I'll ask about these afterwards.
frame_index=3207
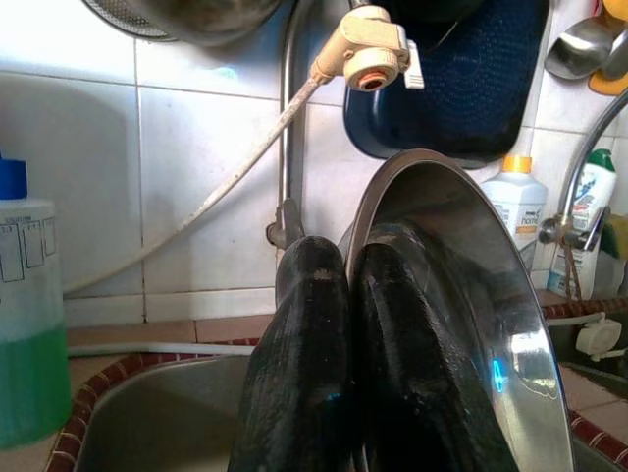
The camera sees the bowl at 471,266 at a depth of 21.6 centimeters.
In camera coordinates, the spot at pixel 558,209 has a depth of 66.0 centimeters.
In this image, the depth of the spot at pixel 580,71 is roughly 58.0 centimeters.
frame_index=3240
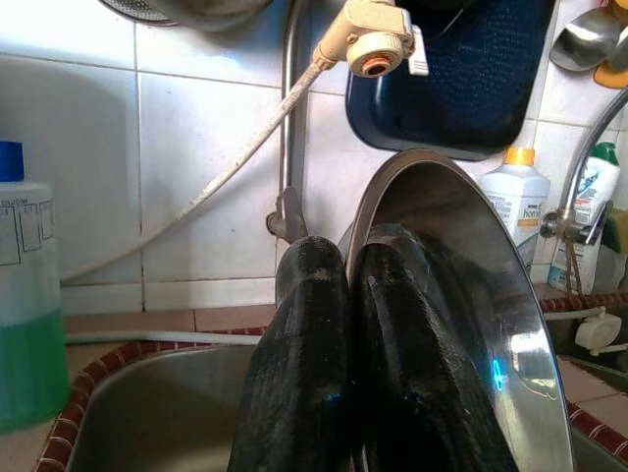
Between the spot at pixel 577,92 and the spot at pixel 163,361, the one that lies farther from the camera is the spot at pixel 577,92.
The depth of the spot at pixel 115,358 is 37.6 centimeters.
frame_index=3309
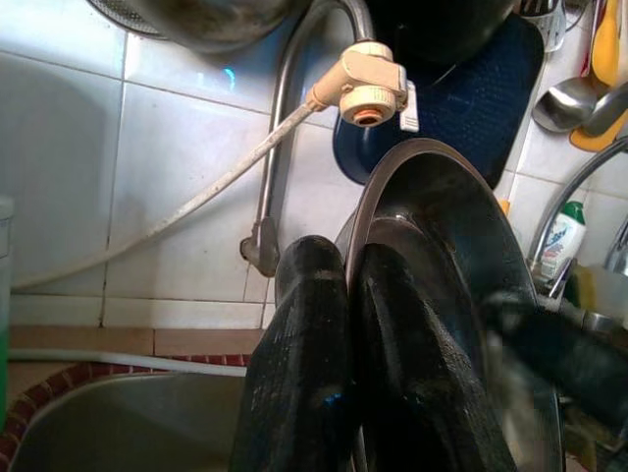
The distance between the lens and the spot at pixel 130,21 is 38.1 centimeters.
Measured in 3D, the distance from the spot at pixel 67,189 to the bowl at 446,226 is 38.1 centimeters.
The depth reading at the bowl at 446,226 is 20.7 centimeters.
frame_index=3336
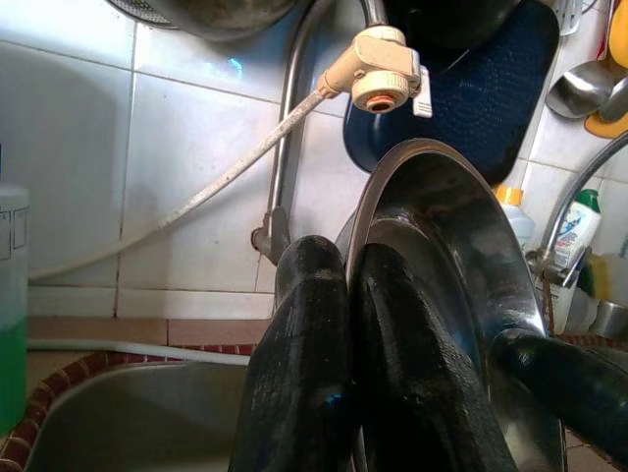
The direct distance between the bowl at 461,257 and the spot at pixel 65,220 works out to 39.2 centimeters.
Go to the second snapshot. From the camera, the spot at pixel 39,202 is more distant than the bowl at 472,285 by 3.8 centimeters.
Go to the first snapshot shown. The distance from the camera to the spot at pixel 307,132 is 49.4 centimeters.
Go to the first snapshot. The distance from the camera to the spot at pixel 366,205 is 10.7 centimeters.
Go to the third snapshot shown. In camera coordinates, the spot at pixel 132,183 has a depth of 42.2 centimeters.
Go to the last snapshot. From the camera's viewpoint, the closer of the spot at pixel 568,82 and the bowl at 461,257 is the bowl at 461,257.
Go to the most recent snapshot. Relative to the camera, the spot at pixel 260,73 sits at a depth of 44.3 centimeters.
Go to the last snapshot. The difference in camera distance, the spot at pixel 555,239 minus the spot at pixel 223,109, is 21.4 centimeters.
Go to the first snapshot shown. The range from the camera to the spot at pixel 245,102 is 46.1 centimeters.
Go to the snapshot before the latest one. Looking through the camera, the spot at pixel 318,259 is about 8.7 centimeters away.
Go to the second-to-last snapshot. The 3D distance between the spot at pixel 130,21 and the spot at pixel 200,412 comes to 40.4 centimeters.
